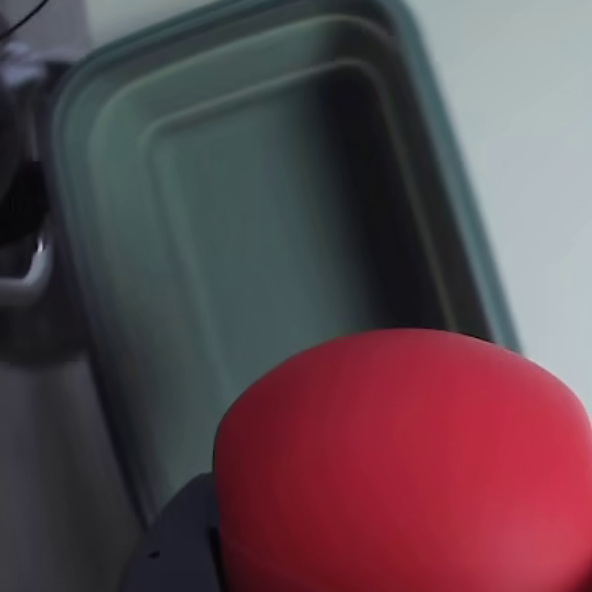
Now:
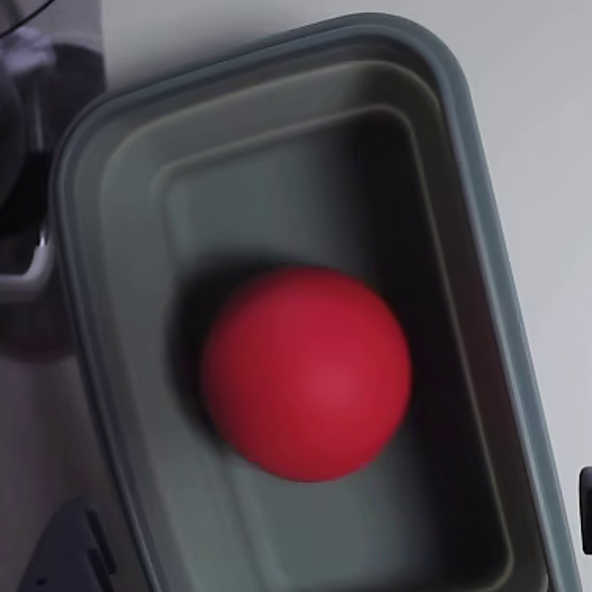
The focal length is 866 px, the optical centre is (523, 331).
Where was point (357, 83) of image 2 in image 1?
[326, 38]
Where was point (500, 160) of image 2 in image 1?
[465, 115]
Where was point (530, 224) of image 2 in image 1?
[495, 173]
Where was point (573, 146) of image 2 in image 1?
[535, 99]
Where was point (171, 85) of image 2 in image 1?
[155, 40]
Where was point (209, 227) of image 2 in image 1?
[192, 184]
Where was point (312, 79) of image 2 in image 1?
[284, 33]
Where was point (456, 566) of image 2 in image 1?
hidden
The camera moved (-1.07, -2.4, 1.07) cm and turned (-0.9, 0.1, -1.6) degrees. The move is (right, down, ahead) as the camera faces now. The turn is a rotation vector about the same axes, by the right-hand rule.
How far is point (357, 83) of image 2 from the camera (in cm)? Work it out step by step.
Same point in image 1: (326, 38)
Lens distortion: too large to triangulate
Estimated depth ≈ 22.0 cm
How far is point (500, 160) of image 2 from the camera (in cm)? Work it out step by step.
Same point in image 1: (465, 115)
Lens distortion: too large to triangulate
Estimated depth ≈ 28.0 cm
